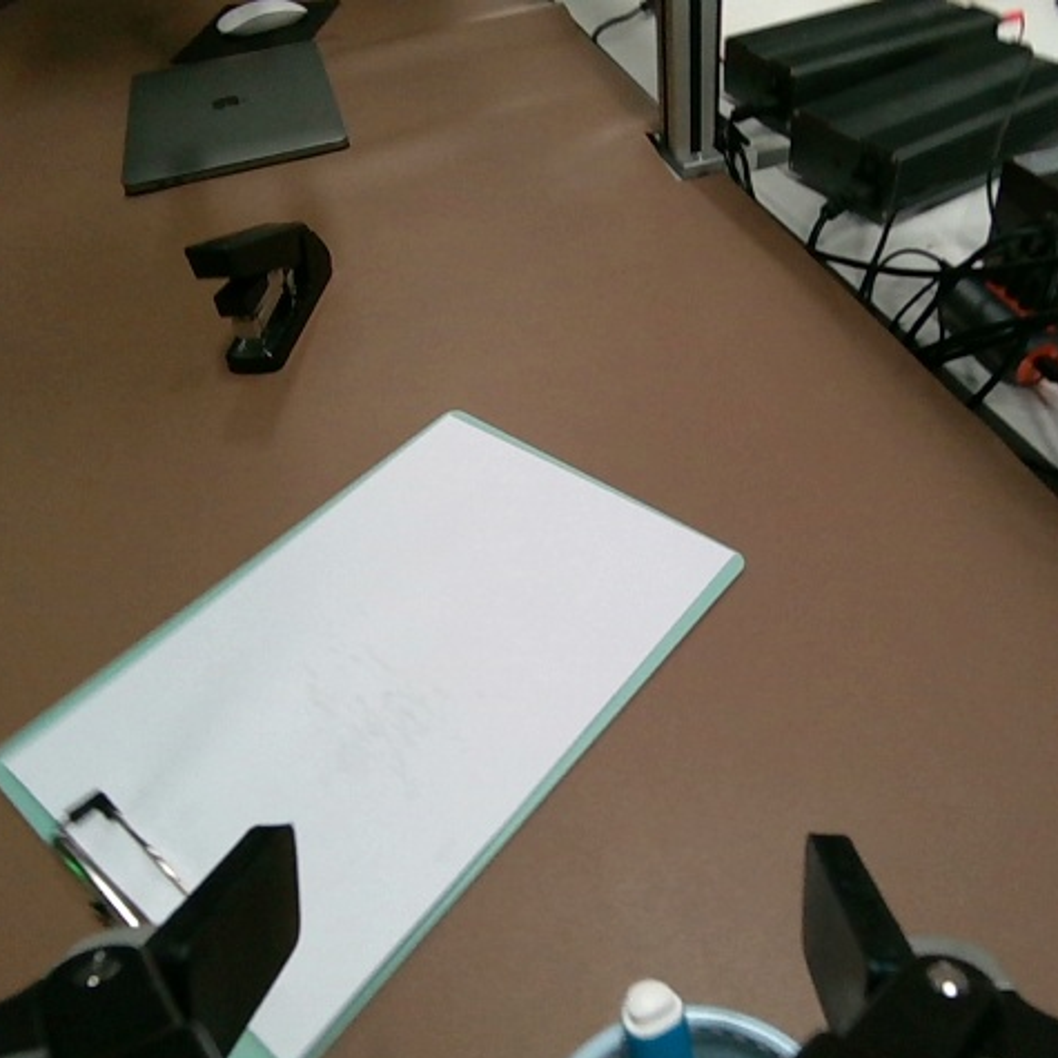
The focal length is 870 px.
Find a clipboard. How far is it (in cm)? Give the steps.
Pixel: (395, 680)
Opposite edges: (139, 919), (634, 500)
Apparent span = sqrt((634 - 139)**2 + (919 - 500)**2) = 649 px
Actual span ~ 29.9 cm
Depth = focal length * actual span / apparent span = 870 * 29.9 / 649 = 40.1 cm
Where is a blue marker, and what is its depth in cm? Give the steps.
Pixel: (651, 1014)
Opposite edges: (622, 1024), (687, 1024)
Apparent span = 687 - 622 = 65 px
Actual span ~ 1.5 cm
Depth = focal length * actual span / apparent span = 870 * 1.5 / 65 = 20.1 cm
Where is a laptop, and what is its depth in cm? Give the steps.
Pixel: (257, 110)
Opposite edges: (129, 136), (331, 91)
Apparent span = sqrt((331 - 129)**2 + (136 - 91)**2) = 207 px
Actual span ~ 20.9 cm
Depth = focal length * actual span / apparent span = 870 * 20.9 / 207 = 87.8 cm
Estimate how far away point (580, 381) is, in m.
0.561
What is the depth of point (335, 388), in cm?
57.3
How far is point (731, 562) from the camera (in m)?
0.448
